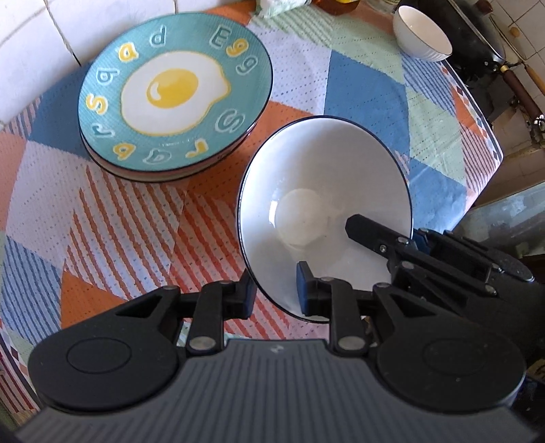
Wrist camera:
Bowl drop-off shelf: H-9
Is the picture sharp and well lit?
Yes, the scene is brightly lit and mostly in clear focus.
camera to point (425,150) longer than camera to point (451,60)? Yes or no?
No
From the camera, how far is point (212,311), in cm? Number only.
7.5
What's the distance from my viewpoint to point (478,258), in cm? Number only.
12.6
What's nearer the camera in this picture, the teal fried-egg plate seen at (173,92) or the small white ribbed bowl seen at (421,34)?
teal fried-egg plate
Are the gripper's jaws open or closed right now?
The jaws are partly open, with the rim of a white bowl between them.
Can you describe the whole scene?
A black gripper is at the edge of a white bowl tilted over a colorful patchwork-patterned cloth. A teal-rimmed plate with a fried-egg design sits to the left, and a small white bowl is near the top right. White tiles show at the upper left, and some dark cookware is at the right edge.
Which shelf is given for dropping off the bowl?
The bowl goes to shelf H-9.
